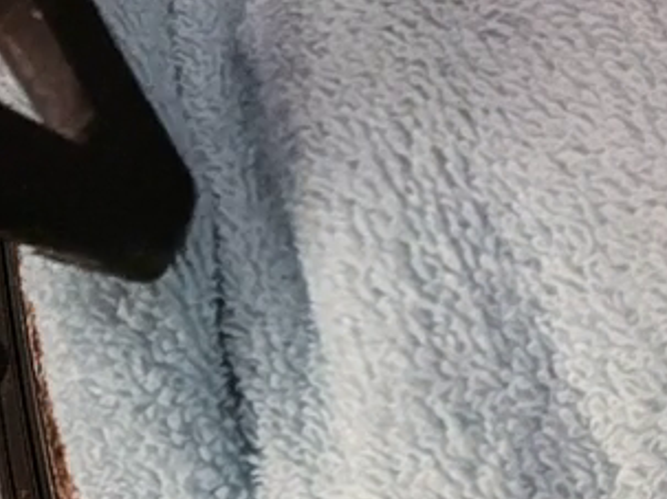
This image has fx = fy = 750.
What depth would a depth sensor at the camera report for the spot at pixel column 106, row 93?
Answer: Approx. 0.076 metres
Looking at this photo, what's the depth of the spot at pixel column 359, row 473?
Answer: Approx. 0.072 metres
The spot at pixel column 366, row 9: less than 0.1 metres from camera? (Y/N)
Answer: Y
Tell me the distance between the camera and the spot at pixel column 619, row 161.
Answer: Approx. 0.063 metres
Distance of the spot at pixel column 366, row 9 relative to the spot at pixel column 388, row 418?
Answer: Approx. 0.044 metres
